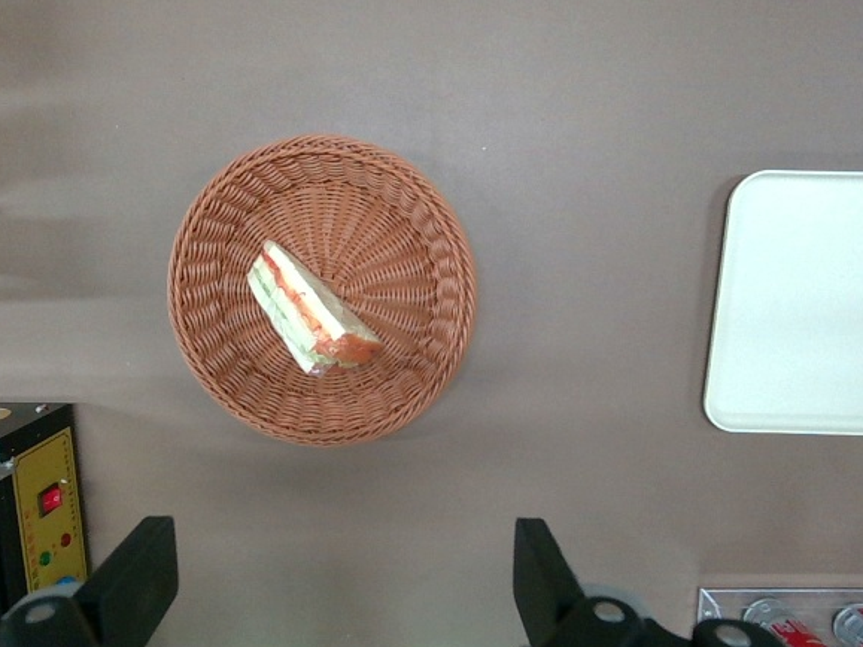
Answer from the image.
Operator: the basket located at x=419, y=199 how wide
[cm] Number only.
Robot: 29
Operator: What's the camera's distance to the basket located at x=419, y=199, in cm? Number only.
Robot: 54
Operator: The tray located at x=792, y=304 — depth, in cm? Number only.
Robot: 58
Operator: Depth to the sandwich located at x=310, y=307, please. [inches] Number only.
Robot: 20
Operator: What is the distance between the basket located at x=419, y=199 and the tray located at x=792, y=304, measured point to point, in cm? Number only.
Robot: 39
